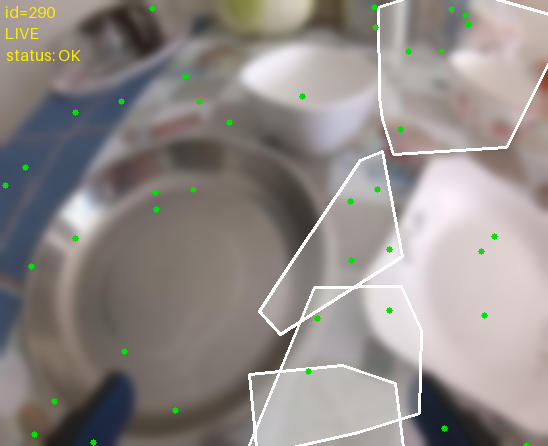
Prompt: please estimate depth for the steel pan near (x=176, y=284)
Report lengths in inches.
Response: ~8.5 in

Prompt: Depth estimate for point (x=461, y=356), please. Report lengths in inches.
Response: ~6.3 in

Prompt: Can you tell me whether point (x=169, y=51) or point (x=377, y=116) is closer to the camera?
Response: point (x=377, y=116)

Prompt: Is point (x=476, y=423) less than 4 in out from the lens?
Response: yes

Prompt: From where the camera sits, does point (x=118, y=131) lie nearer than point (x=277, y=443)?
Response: no

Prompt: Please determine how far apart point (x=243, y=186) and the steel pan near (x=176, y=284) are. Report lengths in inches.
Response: ~3.6 in

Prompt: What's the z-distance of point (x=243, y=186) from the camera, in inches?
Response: ~10.1 in

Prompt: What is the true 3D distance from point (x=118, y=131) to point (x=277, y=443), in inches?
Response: ~13.8 in

